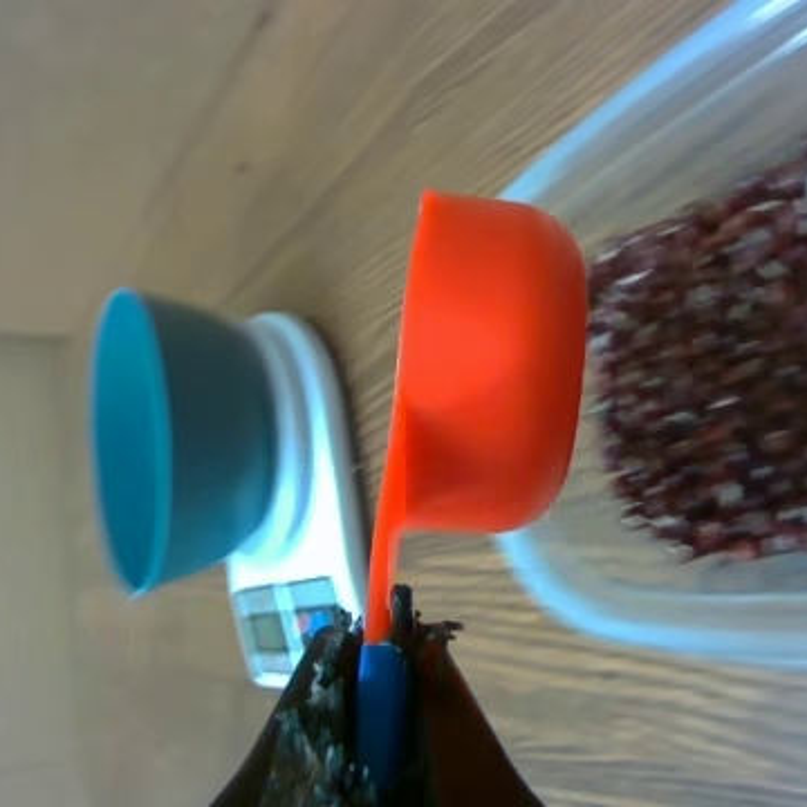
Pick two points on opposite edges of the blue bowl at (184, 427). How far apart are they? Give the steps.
Actual size ≈ 13.7 cm
Opposite edges: (175, 304), (192, 573)
Size in the image = √((192 − 175)² + (573 − 304)²) = 270 px
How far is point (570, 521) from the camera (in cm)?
26.8
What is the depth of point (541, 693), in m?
0.28
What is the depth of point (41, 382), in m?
1.08
